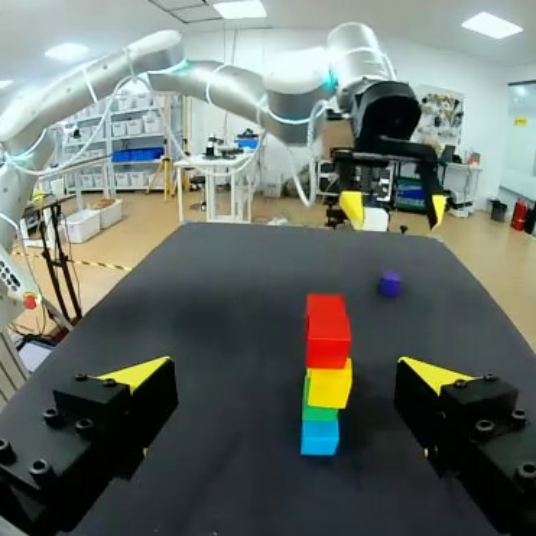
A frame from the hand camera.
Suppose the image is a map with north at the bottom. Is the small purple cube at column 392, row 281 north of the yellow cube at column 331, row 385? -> No
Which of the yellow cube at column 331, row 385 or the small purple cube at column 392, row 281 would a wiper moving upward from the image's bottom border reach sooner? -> The yellow cube
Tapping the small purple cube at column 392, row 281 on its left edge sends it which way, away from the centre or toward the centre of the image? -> Away from the centre
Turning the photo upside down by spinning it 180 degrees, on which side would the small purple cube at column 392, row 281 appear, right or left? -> Left
